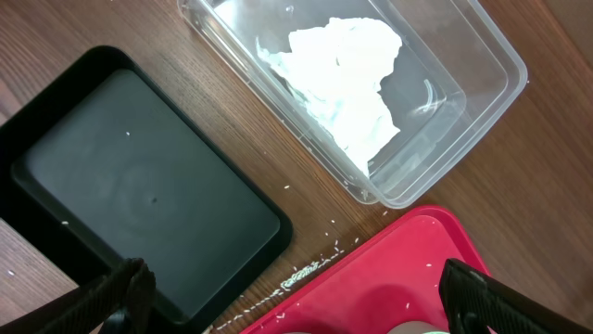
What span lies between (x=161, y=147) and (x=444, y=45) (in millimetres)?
335

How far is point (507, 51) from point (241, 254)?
0.336m

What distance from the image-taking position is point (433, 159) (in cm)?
31.5

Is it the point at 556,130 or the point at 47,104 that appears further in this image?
the point at 556,130

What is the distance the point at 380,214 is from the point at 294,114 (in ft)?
0.524

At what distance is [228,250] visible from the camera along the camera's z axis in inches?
13.35

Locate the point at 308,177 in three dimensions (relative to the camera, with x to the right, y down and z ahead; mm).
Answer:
(13, 12, 353)

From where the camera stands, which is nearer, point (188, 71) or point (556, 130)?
point (188, 71)

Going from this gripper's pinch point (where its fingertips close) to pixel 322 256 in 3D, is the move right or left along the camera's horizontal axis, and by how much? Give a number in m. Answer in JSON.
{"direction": "right", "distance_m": 0.031}

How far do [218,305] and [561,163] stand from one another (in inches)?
18.86

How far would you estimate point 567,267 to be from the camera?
0.407 metres

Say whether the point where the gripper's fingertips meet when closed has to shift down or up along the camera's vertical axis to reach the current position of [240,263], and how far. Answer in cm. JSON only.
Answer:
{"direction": "down", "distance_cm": 7.4}

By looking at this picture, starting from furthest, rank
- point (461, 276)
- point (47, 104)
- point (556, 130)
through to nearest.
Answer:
1. point (556, 130)
2. point (47, 104)
3. point (461, 276)

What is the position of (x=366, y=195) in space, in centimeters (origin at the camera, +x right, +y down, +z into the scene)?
(8.3, 3.3, 36.1)

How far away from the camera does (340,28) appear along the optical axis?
0.341 metres

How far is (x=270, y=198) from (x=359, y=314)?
0.586 ft

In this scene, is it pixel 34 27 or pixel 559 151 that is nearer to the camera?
pixel 34 27

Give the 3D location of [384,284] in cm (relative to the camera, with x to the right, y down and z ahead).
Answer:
(10.7, 14.2, 36.6)

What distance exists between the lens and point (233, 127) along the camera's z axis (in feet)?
1.114

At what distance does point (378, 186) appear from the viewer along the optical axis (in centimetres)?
36.1

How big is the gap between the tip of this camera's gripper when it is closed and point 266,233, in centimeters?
25.6

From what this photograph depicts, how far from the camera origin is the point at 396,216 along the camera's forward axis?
1.211 feet

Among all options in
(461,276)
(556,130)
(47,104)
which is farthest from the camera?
(556,130)

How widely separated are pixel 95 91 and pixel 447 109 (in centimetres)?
40.3

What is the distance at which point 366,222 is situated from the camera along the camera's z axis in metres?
0.364

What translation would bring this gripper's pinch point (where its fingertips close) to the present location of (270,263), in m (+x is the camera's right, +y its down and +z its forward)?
(-0.030, 0.077, 0.250)

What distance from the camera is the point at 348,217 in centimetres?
36.1
